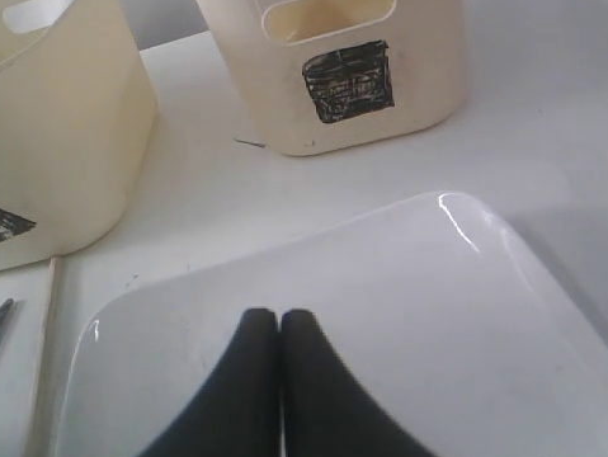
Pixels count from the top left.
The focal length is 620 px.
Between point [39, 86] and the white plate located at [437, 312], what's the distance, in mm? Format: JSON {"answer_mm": 249}
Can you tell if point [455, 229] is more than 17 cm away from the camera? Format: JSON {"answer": true}
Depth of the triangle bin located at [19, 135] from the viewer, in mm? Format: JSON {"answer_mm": 349}
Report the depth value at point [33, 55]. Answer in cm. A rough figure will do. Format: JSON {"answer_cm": 34}
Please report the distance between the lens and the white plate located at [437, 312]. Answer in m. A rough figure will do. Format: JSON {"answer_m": 0.30}
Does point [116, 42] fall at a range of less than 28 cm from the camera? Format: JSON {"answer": false}
